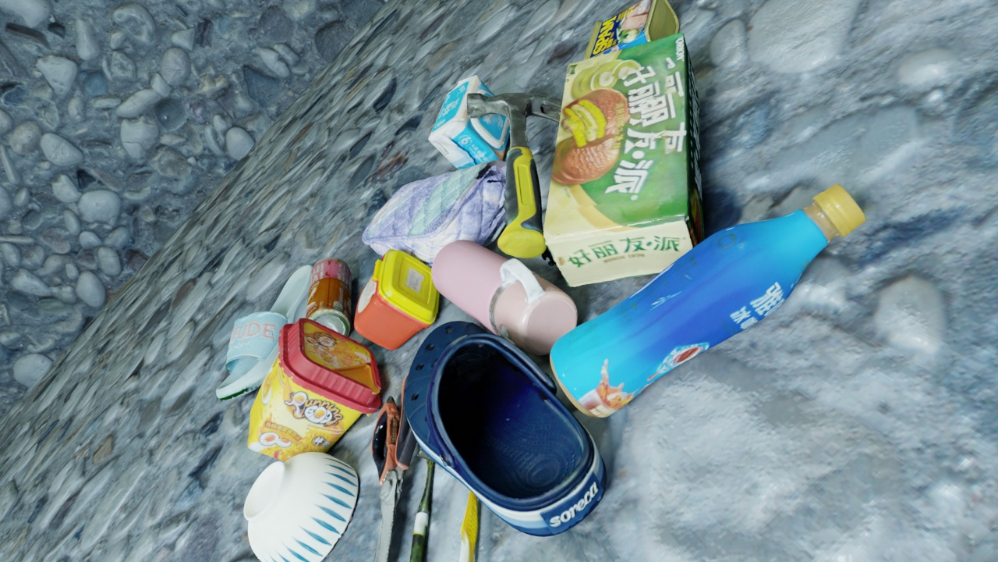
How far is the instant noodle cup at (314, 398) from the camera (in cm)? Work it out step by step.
Opposite edges: (305, 318), (305, 453)
Real size across the view ≈ 14.4 cm
Size in pixels = 453 - 318 = 135 px
Focal length ≈ 720 px
Depth = focal length · real size / size in pixels = 720 · 14.4 / 135 = 76.8 cm
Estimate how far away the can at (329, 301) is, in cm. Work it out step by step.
Opposite edges: (332, 257), (329, 328)
Real size across the view ≈ 9.5 cm
Size in pixels = √((332 - 329)² + (328 - 257)²) = 71 px
Depth = focal length · real size / size in pixels = 720 · 9.5 / 71 = 96.3 cm
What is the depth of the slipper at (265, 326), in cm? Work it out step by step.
Opposite edges: (302, 266), (222, 399)
Real size across the view ≈ 22.8 cm
Size in pixels = √((302 - 222)² + (399 - 266)²) = 155 px
Depth = focal length · real size / size in pixels = 720 · 22.8 / 155 = 105.9 cm
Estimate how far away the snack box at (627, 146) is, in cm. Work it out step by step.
Opposite edges: (616, 50), (625, 278)
Real size across the view ≈ 19.7 cm
Size in pixels = √((625 - 616)² + (278 - 50)²) = 228 px
Depth = focal length · real size / size in pixels = 720 · 19.7 / 228 = 62.2 cm
